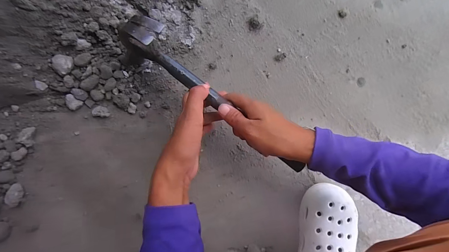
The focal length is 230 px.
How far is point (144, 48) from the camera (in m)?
0.297
